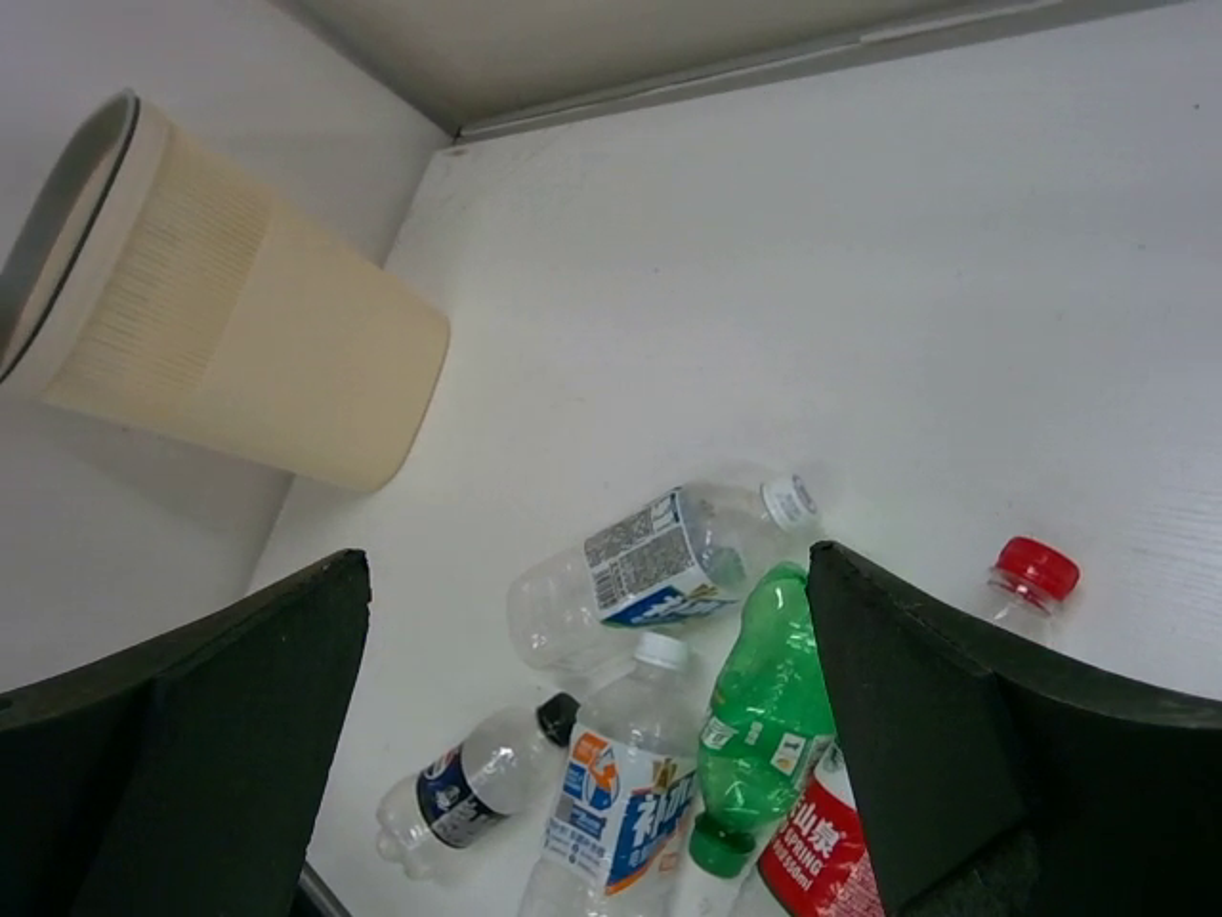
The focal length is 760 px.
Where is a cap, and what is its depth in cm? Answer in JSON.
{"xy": [1024, 558], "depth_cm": 32.2}
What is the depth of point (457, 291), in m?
0.747
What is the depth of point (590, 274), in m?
0.625
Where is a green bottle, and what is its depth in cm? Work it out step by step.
Position in the image: (770, 725)
Opposite edges: (711, 705), (825, 743)
Apparent size = sqrt((825 - 711)^2 + (743 - 705)^2) = 120 px
Real size ≈ 5.5 cm
Depth = focal length * real size / apparent size = 760 * 5.5 / 120 = 34.8 cm
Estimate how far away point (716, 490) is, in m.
0.417
